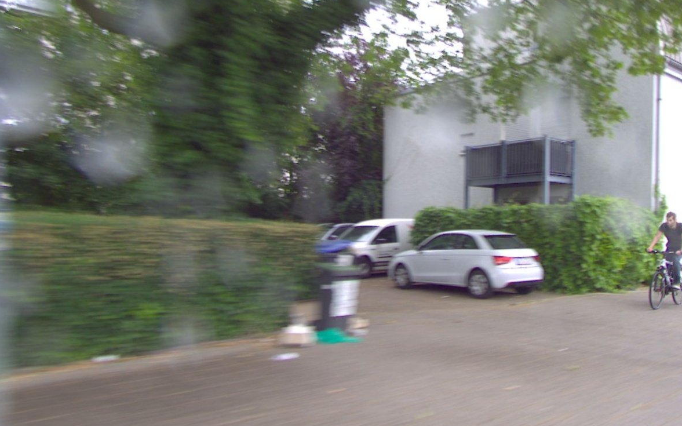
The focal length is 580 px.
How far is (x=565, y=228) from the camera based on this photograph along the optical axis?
42.3 feet

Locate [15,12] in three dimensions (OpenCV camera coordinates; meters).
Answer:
(-1.03, -0.61, 1.92)

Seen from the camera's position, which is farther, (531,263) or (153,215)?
(531,263)

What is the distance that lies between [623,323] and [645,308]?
1789mm

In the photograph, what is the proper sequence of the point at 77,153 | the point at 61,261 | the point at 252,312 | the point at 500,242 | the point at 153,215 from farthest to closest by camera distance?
1. the point at 77,153
2. the point at 500,242
3. the point at 252,312
4. the point at 153,215
5. the point at 61,261

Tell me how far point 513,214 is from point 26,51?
43.9 ft

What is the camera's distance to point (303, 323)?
762 cm

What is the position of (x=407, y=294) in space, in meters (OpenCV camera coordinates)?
(1.47, 1.73, 12.56)

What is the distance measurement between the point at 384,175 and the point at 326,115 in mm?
3293

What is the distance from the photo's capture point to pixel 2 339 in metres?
5.56

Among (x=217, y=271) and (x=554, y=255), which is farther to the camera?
(x=554, y=255)

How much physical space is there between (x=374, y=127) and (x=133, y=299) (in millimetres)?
17860

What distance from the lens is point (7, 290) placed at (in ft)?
17.7

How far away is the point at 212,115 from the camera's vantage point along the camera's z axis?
7.72 meters

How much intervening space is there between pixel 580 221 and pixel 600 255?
834 millimetres

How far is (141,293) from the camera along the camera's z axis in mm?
6304

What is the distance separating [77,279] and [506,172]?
12823 mm

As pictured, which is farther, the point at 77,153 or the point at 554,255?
the point at 77,153

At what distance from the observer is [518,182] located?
1751 centimetres

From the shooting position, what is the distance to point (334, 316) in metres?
7.22

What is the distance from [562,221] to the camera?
42.4ft

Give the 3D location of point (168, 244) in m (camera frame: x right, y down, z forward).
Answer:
(-1.89, 0.34, 6.43)

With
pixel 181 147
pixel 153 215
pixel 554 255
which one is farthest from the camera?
pixel 554 255
